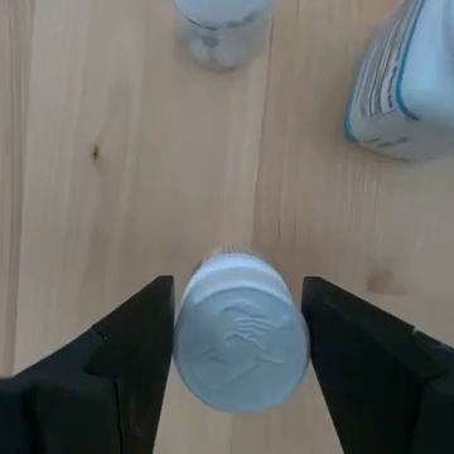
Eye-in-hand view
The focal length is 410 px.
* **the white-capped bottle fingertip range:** 18mm.
